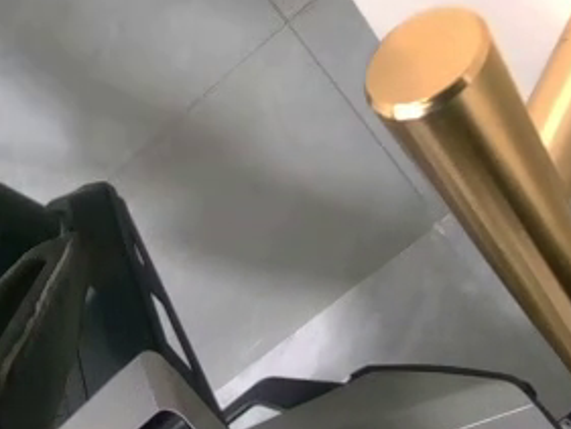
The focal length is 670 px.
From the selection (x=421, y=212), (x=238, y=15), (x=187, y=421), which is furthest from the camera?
(x=421, y=212)

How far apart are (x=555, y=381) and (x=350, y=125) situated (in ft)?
1.228

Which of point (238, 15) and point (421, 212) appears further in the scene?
point (421, 212)

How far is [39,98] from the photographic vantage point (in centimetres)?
65.9

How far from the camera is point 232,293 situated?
3.007 feet

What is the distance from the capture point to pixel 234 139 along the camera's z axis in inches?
29.10

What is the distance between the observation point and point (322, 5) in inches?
25.92

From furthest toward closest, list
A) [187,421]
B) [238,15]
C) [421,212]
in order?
[421,212] → [238,15] → [187,421]

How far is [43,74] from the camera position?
25.33 inches

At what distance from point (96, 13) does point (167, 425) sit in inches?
14.64

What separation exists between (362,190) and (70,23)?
0.394 metres

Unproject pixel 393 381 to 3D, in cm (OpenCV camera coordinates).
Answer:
(11.4, 17.7, 69.5)

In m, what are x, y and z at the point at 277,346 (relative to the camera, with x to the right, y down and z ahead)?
(-0.013, 0.207, 1.033)

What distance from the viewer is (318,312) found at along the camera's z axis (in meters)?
0.996

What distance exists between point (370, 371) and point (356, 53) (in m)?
0.344

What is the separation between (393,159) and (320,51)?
193 mm

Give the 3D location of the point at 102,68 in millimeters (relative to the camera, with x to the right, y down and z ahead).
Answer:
(-174, -138, 648)

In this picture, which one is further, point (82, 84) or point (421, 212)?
point (421, 212)

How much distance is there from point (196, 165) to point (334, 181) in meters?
0.174

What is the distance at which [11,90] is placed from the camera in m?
0.652

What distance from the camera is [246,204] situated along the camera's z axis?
2.661 ft

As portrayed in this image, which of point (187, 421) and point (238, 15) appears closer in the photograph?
point (187, 421)

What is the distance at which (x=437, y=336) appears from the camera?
853 millimetres
